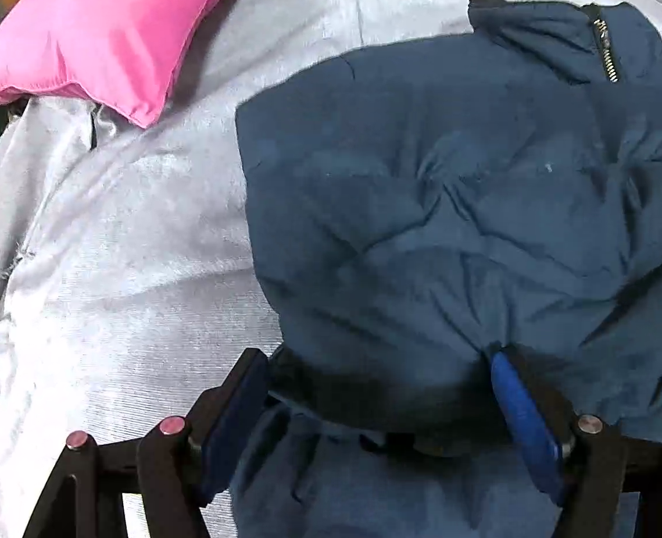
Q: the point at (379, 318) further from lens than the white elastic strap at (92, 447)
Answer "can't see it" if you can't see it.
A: can't see it
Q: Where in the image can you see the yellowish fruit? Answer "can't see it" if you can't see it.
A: can't see it
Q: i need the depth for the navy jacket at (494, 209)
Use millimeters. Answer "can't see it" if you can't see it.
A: 115
